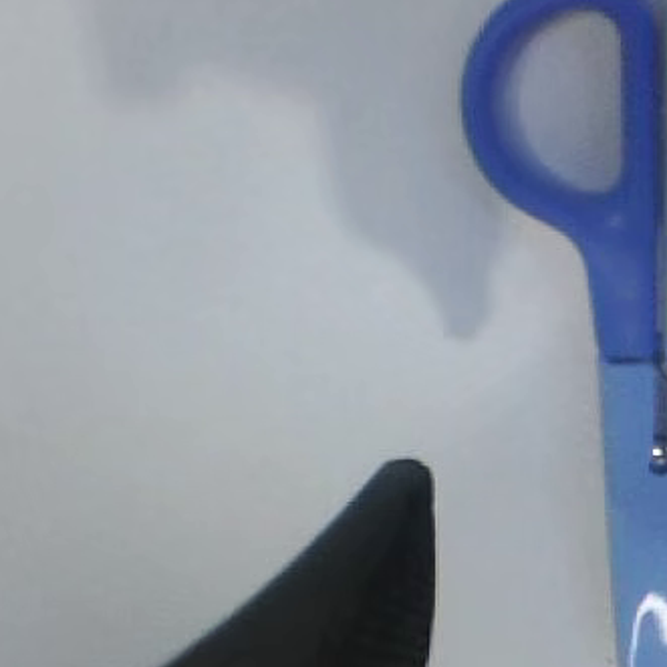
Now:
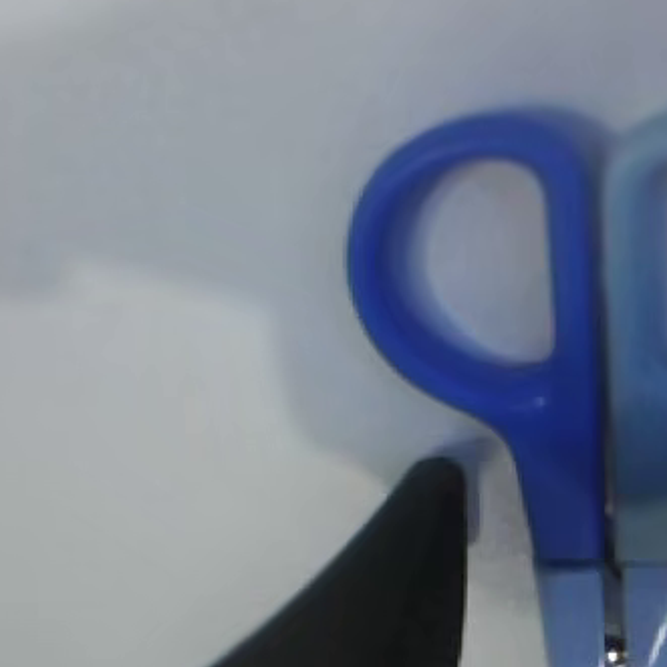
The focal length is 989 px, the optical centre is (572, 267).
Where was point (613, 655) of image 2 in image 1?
[658, 451]
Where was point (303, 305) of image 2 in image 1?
[417, 140]
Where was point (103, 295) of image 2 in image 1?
[256, 129]
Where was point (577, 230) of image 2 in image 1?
[646, 69]
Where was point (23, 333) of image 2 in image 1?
[186, 162]
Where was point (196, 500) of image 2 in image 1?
[316, 314]
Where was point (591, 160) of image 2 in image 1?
[657, 13]
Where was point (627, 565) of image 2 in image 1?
out of view
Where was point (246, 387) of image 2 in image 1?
[365, 213]
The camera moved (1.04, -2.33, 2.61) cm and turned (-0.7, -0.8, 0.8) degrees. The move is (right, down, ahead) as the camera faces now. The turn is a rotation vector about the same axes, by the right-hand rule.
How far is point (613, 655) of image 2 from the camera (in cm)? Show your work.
In image 1: (658, 451)
Lens distortion: small
With the camera's turn undone = (658, 451) rotated by (0.7, 0.8, -0.8) degrees = (674, 437)
Disparity in y = 437 - 655 = -218 px
Pixels from centre = 437 - 267 = 170 px
Depth = (focal length · move down - pixels from centre · move ahead) / disparity = (989 · (-2.33) - 170 · 2.61) / (-218) = (-2304.37 - 443.7) / (-218) = -2748.07 / (-218) = 12.6 cm
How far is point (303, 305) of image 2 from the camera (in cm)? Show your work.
In image 1: (417, 140)
Lens distortion: small
With the camera's turn undone = (417, 140) rotated by (0.7, 0.8, -0.8) degrees = (429, 130)
Disparity in y = 130 - 305 = -175 px
Pixels from centre = 130 - 267 = -137 px
Depth = (focal length · move down - pixels from centre · move ahead) / disparity = (989 · (-2.33) - (-137) · 2.61) / (-175) = (-2304.37 - (-357.57)) / (-175) = -1946.8 / (-175) = 11.1 cm
